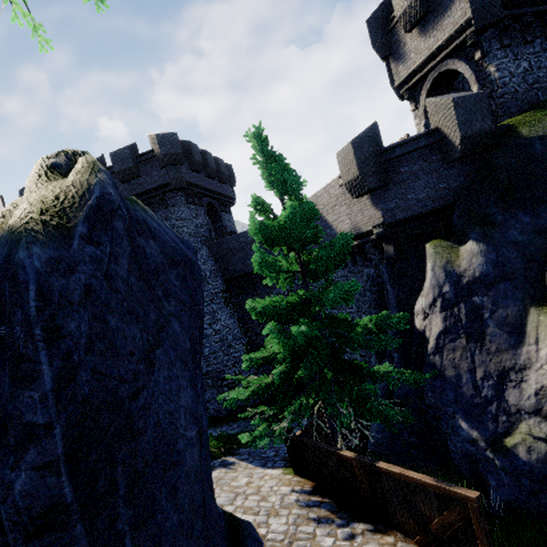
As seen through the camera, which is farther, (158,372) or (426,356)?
(426,356)

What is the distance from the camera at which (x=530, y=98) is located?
15.8m

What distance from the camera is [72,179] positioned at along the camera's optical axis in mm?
2539

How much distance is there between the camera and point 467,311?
12590 mm

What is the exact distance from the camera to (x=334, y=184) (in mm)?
18759

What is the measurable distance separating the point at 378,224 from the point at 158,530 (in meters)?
15.0

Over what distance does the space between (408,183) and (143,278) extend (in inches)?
566

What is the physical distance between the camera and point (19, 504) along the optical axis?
1.62 m

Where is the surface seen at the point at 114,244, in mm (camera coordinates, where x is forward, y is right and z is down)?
(2379, -874, -144)

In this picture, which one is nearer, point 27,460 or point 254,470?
point 27,460

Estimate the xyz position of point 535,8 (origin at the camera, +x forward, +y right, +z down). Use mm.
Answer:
(15565, 8953, -8923)

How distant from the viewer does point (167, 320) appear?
268cm

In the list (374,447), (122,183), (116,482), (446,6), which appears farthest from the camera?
(122,183)

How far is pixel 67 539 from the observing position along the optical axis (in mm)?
1674

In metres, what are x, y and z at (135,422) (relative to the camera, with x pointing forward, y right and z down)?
(2.01, -0.67, 0.73)

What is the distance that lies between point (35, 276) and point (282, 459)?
44.7 feet

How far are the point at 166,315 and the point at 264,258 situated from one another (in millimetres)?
9656

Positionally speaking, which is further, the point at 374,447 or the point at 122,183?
the point at 122,183

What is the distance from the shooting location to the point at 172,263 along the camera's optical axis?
3132mm

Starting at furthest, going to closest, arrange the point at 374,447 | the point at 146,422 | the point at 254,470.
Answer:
the point at 374,447, the point at 254,470, the point at 146,422

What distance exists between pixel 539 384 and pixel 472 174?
722 centimetres

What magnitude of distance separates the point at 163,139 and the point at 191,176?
3.04 m

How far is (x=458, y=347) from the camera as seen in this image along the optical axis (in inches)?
493
